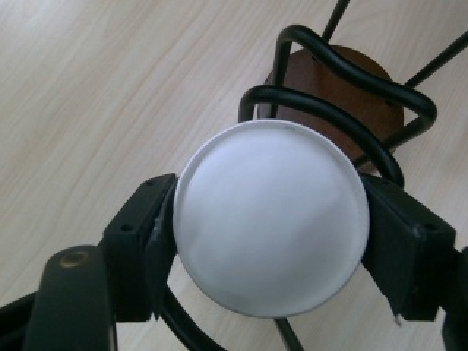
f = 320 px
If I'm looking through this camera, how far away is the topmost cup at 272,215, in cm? approx. 8.1 centimetres
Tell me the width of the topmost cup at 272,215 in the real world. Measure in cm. approx. 5.0 centimetres
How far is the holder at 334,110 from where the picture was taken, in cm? approx. 10.8 centimetres
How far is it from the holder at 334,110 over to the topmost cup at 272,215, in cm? approx. 4.8 centimetres
